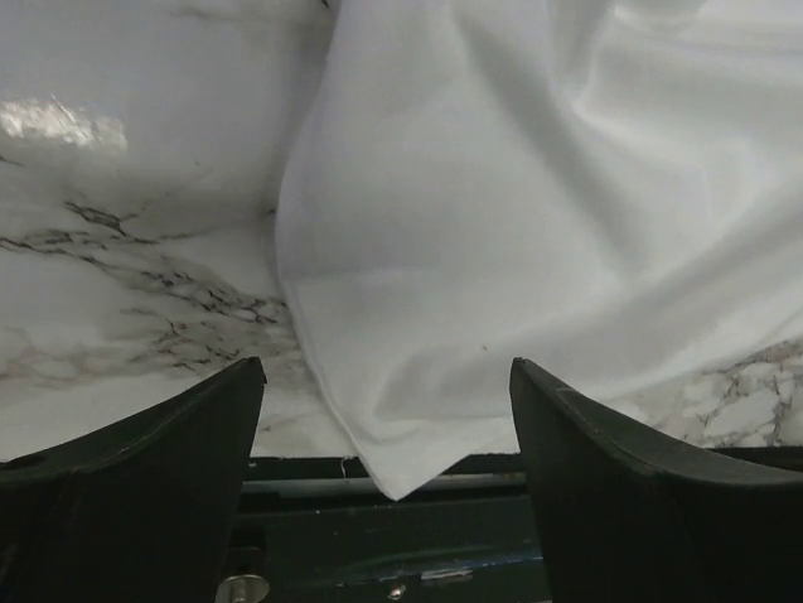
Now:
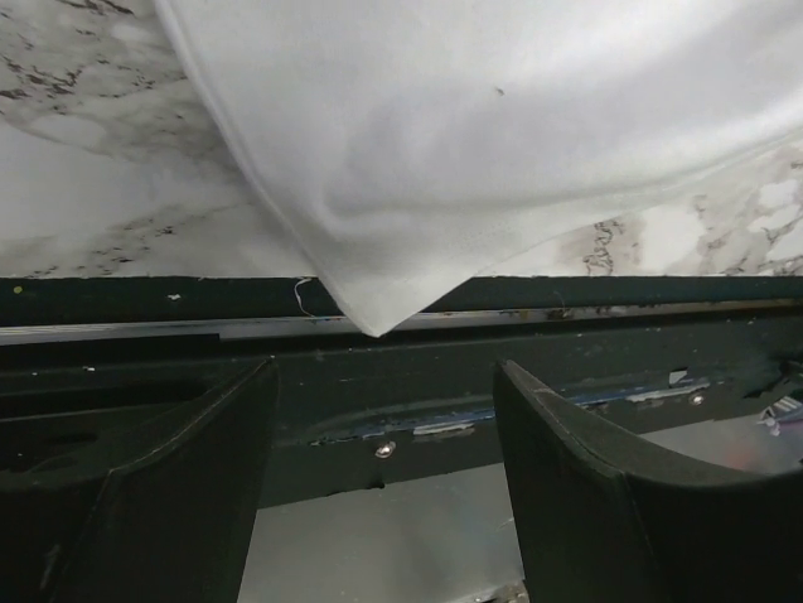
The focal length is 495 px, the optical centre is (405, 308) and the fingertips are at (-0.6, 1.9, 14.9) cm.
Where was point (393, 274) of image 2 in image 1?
[412, 456]
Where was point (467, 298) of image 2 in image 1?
[465, 468]
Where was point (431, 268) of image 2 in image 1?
[439, 451]
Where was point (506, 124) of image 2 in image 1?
[488, 365]
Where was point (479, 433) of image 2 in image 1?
[477, 579]
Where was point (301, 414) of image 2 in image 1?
[332, 559]
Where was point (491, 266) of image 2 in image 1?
[482, 448]
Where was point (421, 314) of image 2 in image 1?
[430, 481]
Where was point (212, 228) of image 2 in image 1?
[296, 428]
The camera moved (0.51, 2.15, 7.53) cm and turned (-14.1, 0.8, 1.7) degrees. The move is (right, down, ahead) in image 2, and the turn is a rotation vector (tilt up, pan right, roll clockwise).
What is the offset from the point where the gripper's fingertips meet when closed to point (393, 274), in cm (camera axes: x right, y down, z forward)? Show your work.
In image 1: (412, 456)
Lens distortion: small
Corrected for the turn = (412, 456) rotated by (14.1, -0.8, -1.7) degrees = (407, 330)
Parallax in y = 330 − 274 = 56 px
Pixels from centre = 330 − 308 = 22 px
Depth = (focal length × move down − pixels from centre × move ahead) ÷ parallax = (495 × 2.15 − 22 × 7.53) ÷ 56 = (1064.25 − 165.66) ÷ 56 = 898.59 ÷ 56 = 16.0 cm
Right of the camera = (x − centre x) × depth ÷ focal length = (393 − 405) × 16.0 ÷ 495 = -0.4 cm
Down from the camera = (y − centre y) × depth ÷ focal length = (274 − 308) × 16.0 ÷ 495 = -1.1 cm
From the fingertips = (right, down, depth) − fingertips = (-0.4, -1.1, 16.0) − (-0.6, 1.9, 14.9) = (0.2, -3.0, 1.1) cm
Between the fingers? no
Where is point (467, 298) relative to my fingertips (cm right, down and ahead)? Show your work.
In image 1: (465, 468)
Lens distortion: small
Corrected for the turn = (465, 468) rotated by (14.1, -0.8, -1.7) degrees = (458, 339)
Parallax in y = 339 − 298 = 41 px
Pixels from centre = 339 − 308 = 31 px
Depth = (focal length × move down − pixels from centre × move ahead) ÷ parallax = (495 × 2.15 − 31 × 7.53) ÷ 41 = (1064.25 − 233.43) ÷ 41 = 830.82 ÷ 41 = 20.3 cm
Right of the camera = (x − centre x) × depth ÷ focal length = (467 − 405) × 20.3 ÷ 495 = 2.5 cm
Down from the camera = (y − centre y) × depth ÷ focal length = (298 − 308) × 20.3 ÷ 495 = -0.4 cm
From the fingertips = (right, down, depth) − fingertips = (2.5, -0.4, 20.3) − (-0.6, 1.9, 14.9) = (3.1, -2.3, 5.4) cm
Between the fingers? no
